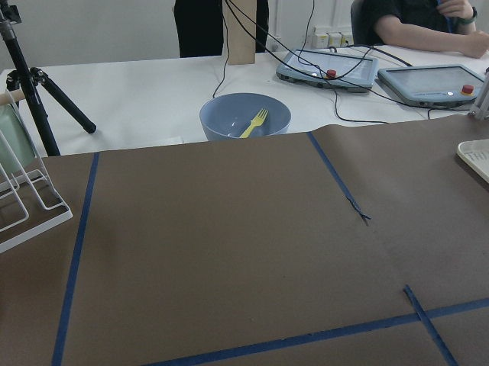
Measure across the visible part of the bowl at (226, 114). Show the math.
Actual size ~ 19.5 cm
Opposite edges: (200, 119), (289, 111)
Size in the image = sqrt((289 - 200)**2 + (119 - 111)**2) = 89 px
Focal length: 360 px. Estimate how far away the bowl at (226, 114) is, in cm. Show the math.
Depth = focal length * actual size / size in the image = 360 * 19.5 / 89 = 78.9 cm
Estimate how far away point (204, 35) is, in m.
1.440
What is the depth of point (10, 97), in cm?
43.1
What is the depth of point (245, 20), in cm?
111.2
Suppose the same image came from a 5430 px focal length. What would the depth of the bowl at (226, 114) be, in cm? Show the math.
Depth = focal length * actual size / size in the image = 5430 * 19.5 / 89 = 1189.7 cm
